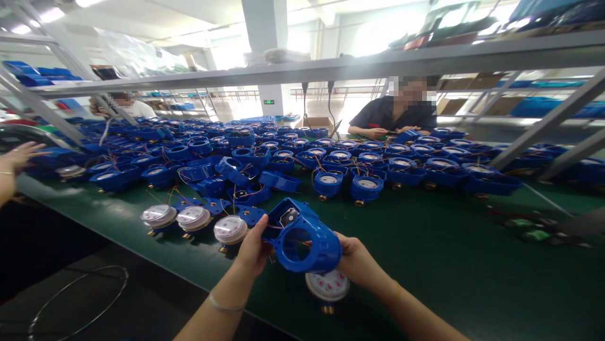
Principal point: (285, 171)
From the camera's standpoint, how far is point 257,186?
53.7cm

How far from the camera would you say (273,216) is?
302 mm

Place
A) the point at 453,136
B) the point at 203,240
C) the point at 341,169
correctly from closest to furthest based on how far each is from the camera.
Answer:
the point at 203,240 → the point at 341,169 → the point at 453,136

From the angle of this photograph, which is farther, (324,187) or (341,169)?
(341,169)

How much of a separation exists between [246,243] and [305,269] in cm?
11.8

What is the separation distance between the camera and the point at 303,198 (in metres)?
0.546

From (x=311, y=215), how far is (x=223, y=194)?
1.266 ft

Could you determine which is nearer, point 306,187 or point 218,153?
point 306,187

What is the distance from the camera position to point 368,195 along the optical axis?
448mm

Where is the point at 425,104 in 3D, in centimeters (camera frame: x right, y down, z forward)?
(74.4, -47.2, 80.9)

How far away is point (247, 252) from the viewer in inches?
10.15

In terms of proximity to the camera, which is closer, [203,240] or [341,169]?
[203,240]

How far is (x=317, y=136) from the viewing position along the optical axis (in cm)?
106.4

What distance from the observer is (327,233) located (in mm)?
226

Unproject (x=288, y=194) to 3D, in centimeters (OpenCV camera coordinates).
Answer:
(0.9, 11.9, 57.1)

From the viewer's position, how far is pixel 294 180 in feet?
1.851

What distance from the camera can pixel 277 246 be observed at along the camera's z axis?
24.2cm

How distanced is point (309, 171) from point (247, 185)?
26.8cm

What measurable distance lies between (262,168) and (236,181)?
12.6 centimetres

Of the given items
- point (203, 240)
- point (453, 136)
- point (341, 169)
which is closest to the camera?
point (203, 240)

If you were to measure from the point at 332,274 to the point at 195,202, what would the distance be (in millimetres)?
451

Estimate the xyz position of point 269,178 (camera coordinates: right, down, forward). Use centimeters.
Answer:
(-6.0, 3.4, 52.8)

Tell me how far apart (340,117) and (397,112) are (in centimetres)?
745.6
